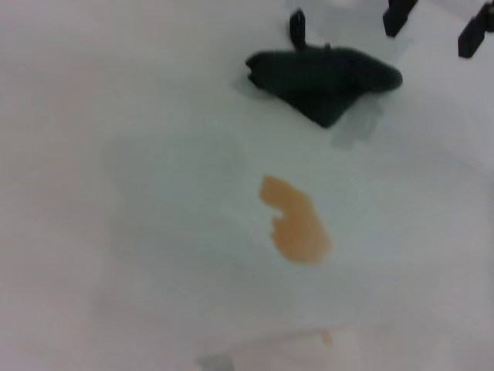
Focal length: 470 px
I'd like the real length of the stain @ (299, 236), please. Tell me briefly.
close to 7.9 cm

Tell me the distance between the camera and the stain @ (299, 236). Tell me briefly.
About 34.5 cm.

